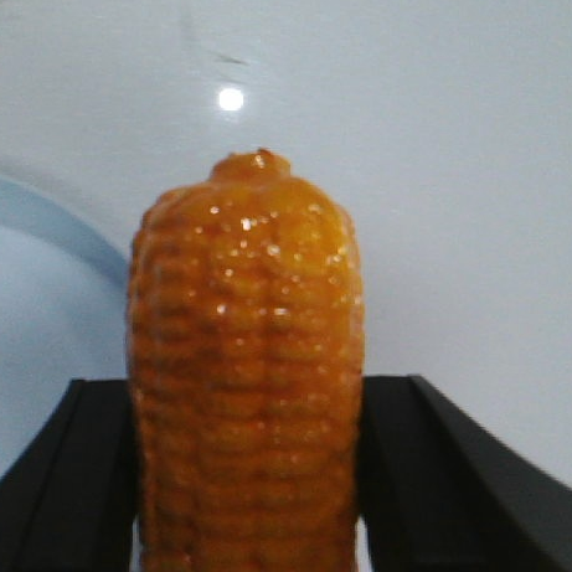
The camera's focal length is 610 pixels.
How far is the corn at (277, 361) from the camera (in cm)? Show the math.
True size ≈ 3.7 cm
Endpoints: (128, 361), (361, 361)
Size in pixels = 361 - 128 = 233 px
Distance from the camera = focal length · true size / size in pixels = 610 · 3.7 / 233 = 9.7 cm
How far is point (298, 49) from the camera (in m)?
0.236
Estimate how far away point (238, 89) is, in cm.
23.0
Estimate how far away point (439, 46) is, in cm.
24.1
